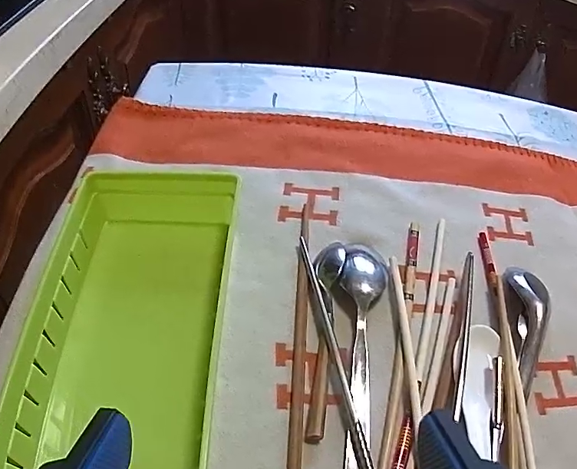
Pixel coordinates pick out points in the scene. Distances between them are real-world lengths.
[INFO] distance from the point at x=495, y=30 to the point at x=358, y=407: 88.5 cm.
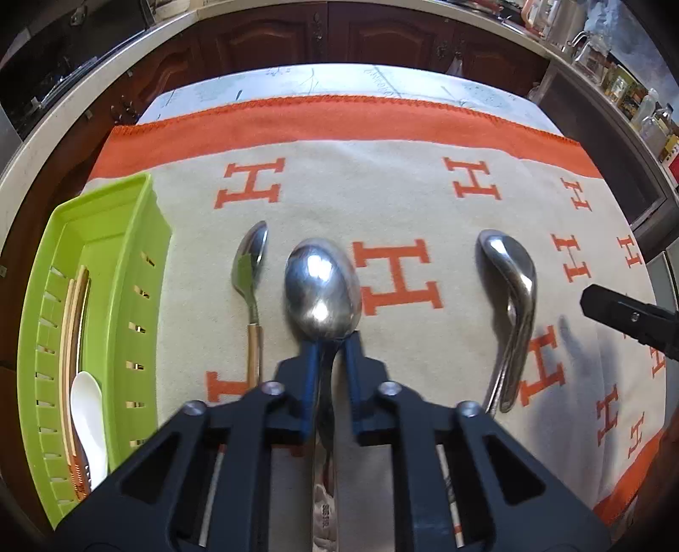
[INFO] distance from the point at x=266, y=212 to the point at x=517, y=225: 18.9 cm.
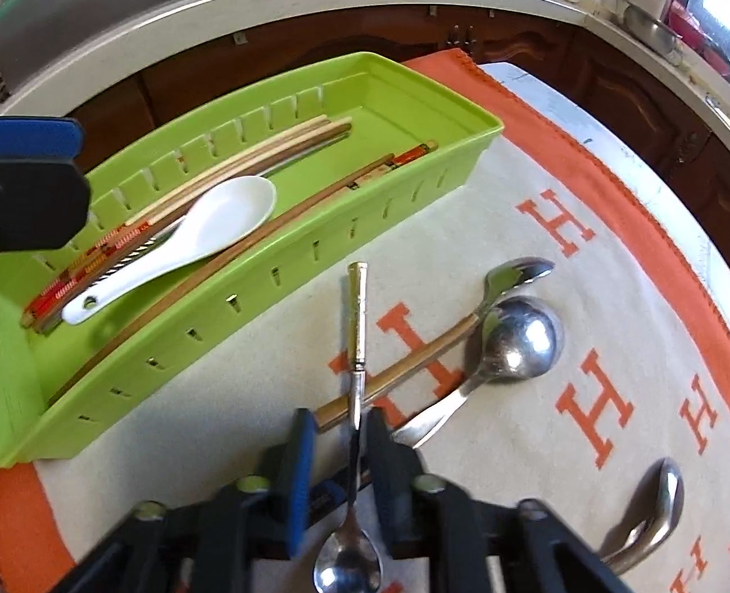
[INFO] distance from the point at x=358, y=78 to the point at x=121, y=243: 19.2 cm.
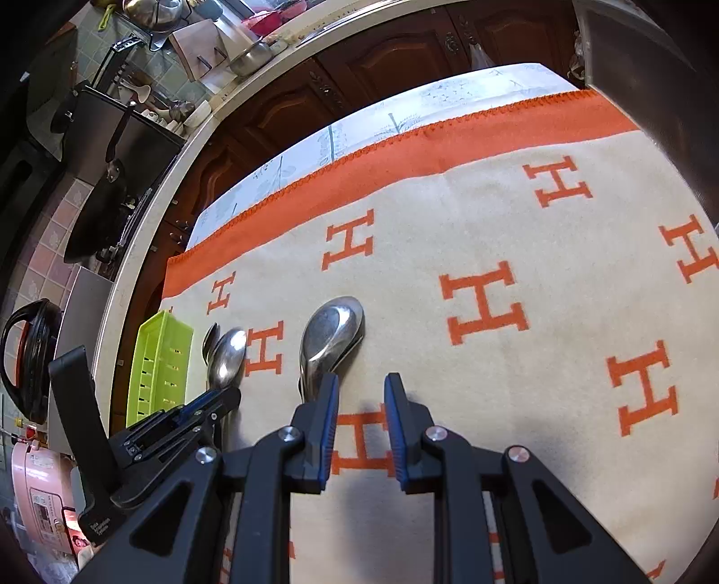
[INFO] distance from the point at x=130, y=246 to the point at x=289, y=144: 57.3 cm.
